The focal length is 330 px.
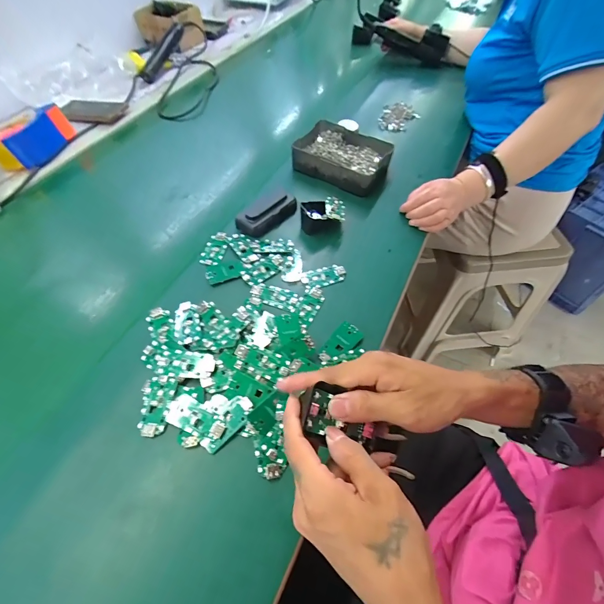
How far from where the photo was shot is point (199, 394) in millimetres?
370

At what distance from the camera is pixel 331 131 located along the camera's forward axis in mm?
636

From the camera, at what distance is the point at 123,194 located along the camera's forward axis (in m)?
0.888

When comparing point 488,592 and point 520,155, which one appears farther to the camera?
point 520,155

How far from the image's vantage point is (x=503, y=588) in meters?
0.334

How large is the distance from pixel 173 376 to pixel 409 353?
3.106ft

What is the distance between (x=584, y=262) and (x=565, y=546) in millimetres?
1161

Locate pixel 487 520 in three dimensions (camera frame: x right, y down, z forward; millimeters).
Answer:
(218, 257, 383)

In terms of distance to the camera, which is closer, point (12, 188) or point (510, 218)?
point (12, 188)

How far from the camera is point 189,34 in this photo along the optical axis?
0.955 m

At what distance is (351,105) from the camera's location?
93.1 cm

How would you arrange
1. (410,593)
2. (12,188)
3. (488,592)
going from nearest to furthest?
(410,593), (488,592), (12,188)

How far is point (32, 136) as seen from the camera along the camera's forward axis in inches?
24.81

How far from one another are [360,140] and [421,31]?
51.7cm

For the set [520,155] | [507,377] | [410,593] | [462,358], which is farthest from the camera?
[462,358]

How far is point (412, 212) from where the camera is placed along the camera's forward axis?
530 millimetres

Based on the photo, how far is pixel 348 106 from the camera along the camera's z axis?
3.104ft

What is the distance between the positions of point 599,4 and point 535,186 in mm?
316

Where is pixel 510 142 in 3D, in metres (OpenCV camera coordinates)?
(0.341, -0.260, 0.531)

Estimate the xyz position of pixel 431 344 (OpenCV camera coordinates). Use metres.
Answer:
(0.436, 0.143, 1.094)

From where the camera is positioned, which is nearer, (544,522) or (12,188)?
(544,522)

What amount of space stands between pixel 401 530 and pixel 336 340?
23.3cm

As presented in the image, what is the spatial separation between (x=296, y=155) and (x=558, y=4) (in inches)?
18.49
